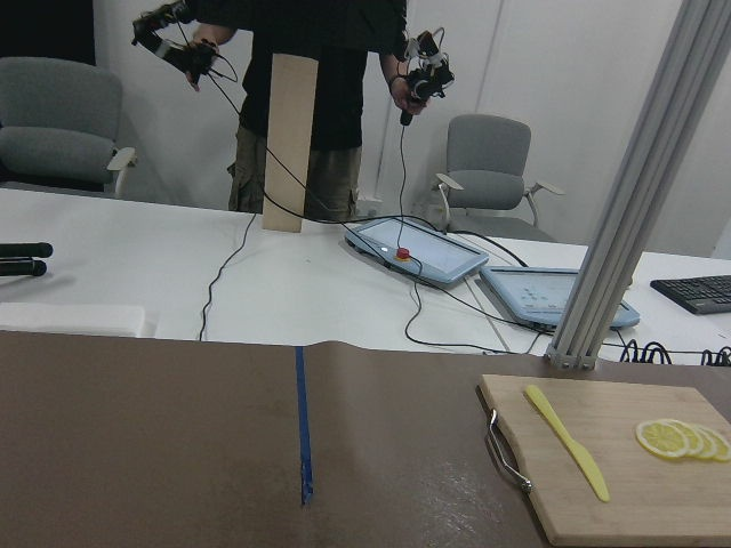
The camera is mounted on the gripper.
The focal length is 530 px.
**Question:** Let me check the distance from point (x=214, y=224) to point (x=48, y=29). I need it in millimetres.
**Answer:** About 1381 mm

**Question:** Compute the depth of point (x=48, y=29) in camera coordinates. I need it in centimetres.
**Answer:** About 199.0 cm

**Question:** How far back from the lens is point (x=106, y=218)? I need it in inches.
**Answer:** About 46.6 in

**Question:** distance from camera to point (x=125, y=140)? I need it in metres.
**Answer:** About 2.330 m

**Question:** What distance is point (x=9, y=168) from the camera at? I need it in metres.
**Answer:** About 1.970 m

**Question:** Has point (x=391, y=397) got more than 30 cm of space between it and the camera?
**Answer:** Yes

